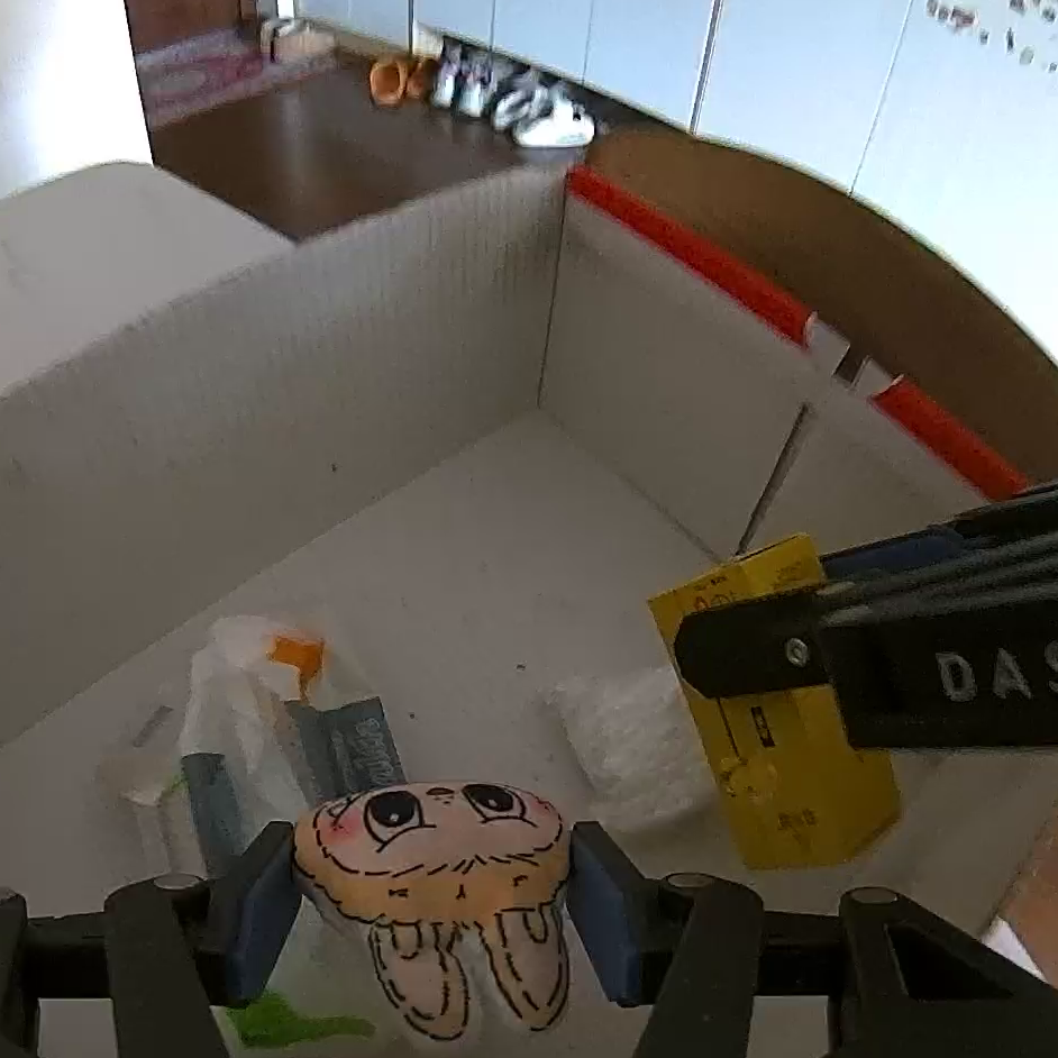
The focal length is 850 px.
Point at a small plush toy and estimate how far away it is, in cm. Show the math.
Position in the image: (419, 863)
Endpoints: (325, 914), (558, 909)
Span in pixels = sqrt((558 - 325)**2 + (914 - 909)**2) = 233 px
True span ~ 3.8 cm
Distance from the camera = focal length * true span / span in pixels = 850 * 3.8 / 233 = 13.9 cm
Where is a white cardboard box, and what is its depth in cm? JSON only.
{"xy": [494, 411], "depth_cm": 29.5}
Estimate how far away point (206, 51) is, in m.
2.201
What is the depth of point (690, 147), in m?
0.413
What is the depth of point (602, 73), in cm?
166.6
